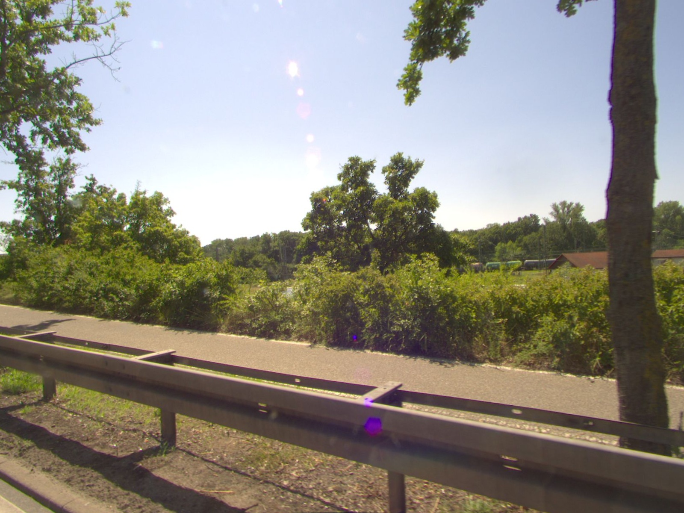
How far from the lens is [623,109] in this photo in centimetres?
227

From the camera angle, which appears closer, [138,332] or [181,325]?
[138,332]

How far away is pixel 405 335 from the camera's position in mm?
6069

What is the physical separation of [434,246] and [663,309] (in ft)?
33.5

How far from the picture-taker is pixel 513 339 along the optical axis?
5648mm

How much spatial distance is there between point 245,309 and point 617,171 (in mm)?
6790

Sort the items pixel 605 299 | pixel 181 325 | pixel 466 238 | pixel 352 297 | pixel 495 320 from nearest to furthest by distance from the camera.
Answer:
pixel 605 299 < pixel 495 320 < pixel 352 297 < pixel 181 325 < pixel 466 238

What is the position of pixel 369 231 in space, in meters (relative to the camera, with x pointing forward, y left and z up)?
(14.64, -0.96, 0.83)

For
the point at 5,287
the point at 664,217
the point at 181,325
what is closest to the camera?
the point at 664,217

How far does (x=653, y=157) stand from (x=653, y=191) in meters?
0.17

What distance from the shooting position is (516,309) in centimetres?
576

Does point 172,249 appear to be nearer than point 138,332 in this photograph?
No

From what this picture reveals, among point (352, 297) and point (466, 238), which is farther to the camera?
point (466, 238)

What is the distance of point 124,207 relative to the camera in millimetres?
16013

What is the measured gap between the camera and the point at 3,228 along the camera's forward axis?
18.9m

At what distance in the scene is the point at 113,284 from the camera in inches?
417

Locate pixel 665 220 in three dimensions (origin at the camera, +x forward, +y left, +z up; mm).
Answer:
(2300, -1748, 186)

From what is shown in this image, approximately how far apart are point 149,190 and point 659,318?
1747cm

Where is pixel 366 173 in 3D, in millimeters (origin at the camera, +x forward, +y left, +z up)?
(13725, -788, 2586)

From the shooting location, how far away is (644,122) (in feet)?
7.22

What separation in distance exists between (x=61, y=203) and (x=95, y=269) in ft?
33.2

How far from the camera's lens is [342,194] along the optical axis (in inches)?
519

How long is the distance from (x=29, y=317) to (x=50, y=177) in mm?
11718
